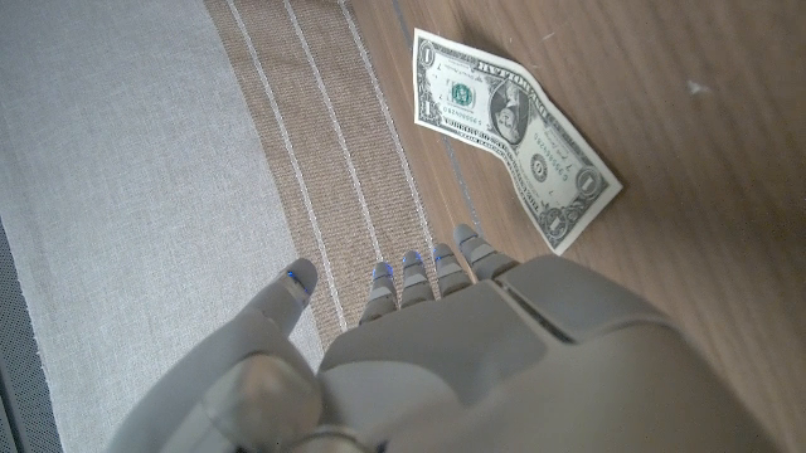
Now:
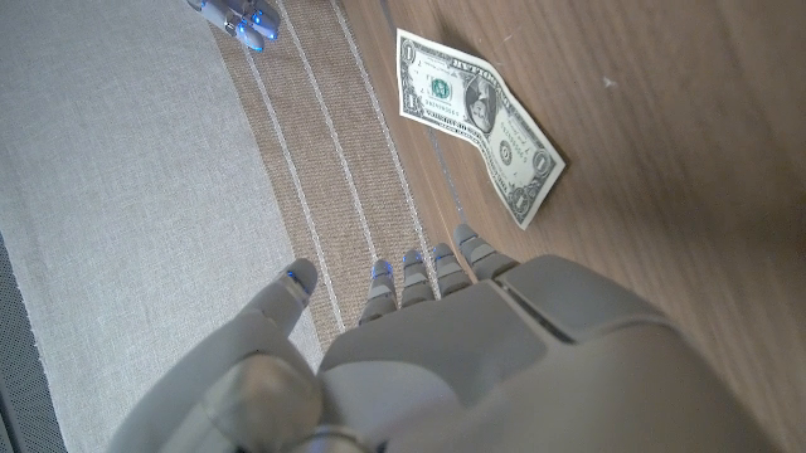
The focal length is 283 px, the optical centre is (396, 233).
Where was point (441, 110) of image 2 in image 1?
[461, 118]
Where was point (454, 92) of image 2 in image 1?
[477, 98]
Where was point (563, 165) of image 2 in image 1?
[619, 187]
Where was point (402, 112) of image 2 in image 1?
[417, 120]
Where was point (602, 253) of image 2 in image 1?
[667, 294]
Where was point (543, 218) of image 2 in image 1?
[585, 245]
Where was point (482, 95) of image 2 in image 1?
[512, 101]
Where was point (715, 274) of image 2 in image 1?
out of view
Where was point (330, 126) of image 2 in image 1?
[339, 133]
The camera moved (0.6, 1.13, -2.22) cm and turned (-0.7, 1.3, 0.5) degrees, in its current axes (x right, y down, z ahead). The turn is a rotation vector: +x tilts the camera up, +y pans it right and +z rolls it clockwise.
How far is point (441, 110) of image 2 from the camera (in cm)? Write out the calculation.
Match in image 1: (461, 118)
Lens distortion: small, but non-square pixels can throw off triangulation
Depth ≈ 22.7 cm
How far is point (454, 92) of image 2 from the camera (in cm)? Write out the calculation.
Match in image 1: (477, 98)
Lens distortion: small, but non-square pixels can throw off triangulation
Depth ≈ 20.7 cm
